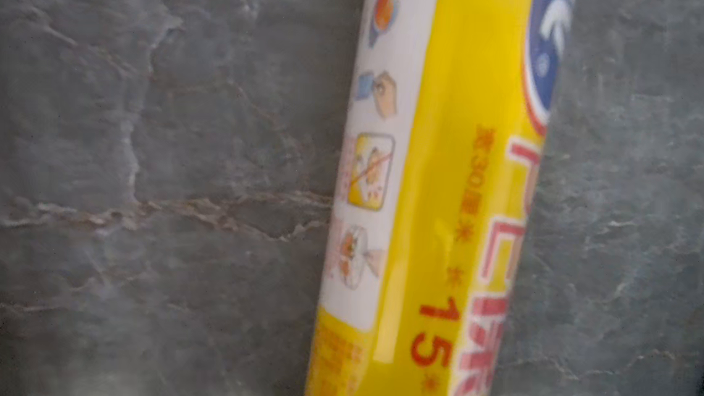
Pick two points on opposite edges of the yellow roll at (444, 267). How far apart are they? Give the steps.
Real span ≈ 3.6 cm
Edge pixels: (326, 249), (514, 278)
Span in pixels = √((514 - 326)² + (278 - 249)²) = 190 px
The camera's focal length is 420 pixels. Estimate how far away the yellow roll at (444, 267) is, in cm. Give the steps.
Depth = focal length × real span / span in pixels = 420 × 3.6 / 190 = 8.0 cm
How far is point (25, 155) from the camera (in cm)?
9.1
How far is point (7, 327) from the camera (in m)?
0.097
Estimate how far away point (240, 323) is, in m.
0.107
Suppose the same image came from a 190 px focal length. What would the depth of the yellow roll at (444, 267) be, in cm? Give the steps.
Depth = focal length × real span / span in pixels = 190 × 3.6 / 190 = 3.6 cm
